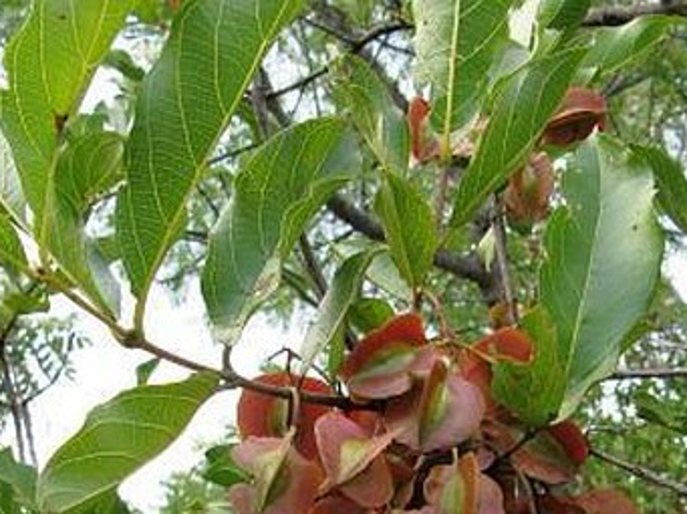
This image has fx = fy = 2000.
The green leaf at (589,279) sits 58.5 cm from the camera.
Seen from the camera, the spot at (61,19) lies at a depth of 53.2 cm.
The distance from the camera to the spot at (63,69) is 53.9 cm.
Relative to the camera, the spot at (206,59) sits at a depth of 54.2 cm.
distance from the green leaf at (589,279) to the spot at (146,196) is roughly 13.1 cm
